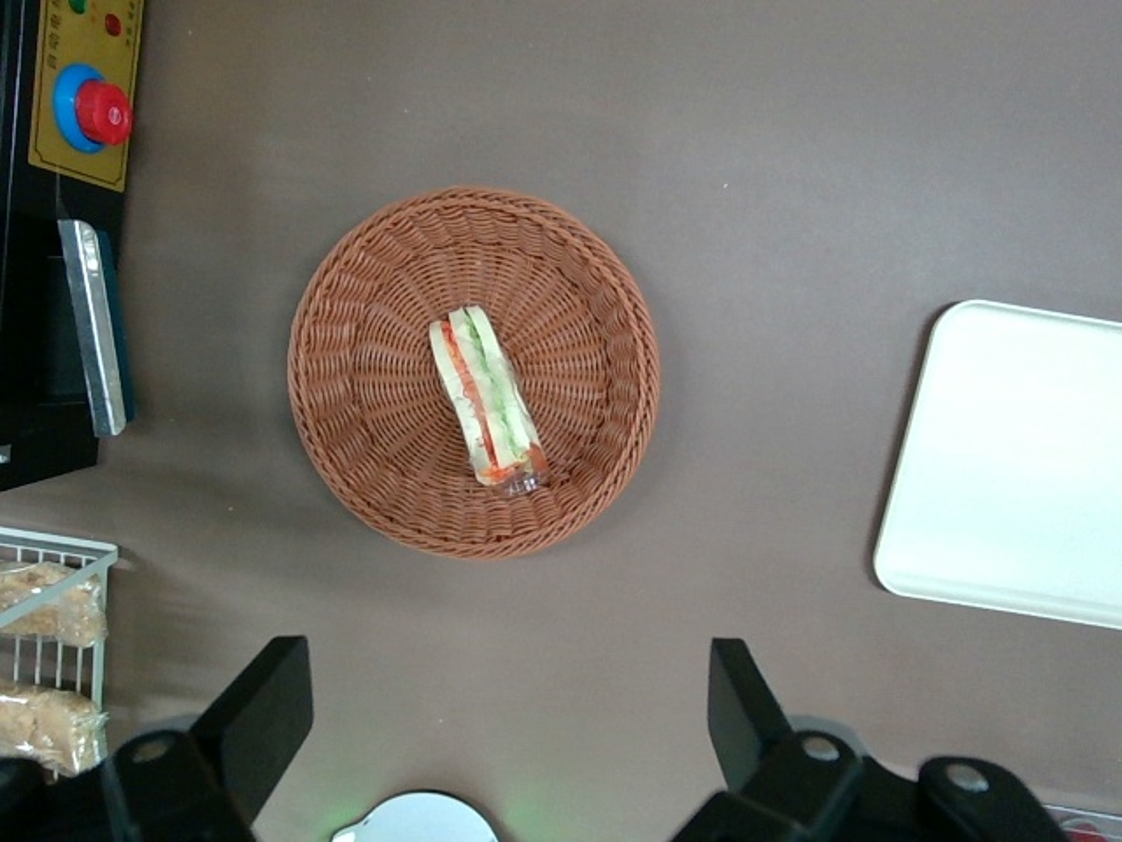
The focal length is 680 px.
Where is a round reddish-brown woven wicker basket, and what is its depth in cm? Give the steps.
Position in the image: (360, 283)
Endpoints: (288, 373), (658, 373)
Apparent size = 658 - 288 = 370 px
True size ≈ 29.5 cm
Distance from the camera = focal length × true size / apparent size = 680 × 29.5 / 370 = 54.2 cm
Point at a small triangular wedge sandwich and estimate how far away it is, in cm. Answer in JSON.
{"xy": [486, 397], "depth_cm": 49.5}
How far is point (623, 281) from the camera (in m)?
0.519
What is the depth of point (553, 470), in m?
0.585
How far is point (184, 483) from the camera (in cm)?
60.8
